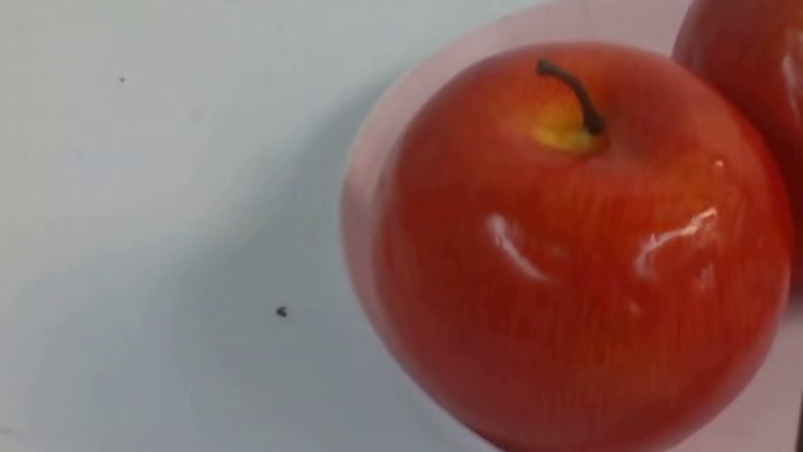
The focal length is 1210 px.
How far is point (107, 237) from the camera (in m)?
0.305
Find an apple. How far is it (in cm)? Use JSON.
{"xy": [586, 235], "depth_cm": 20.1}
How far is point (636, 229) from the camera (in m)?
0.201
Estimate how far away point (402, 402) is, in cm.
26.5
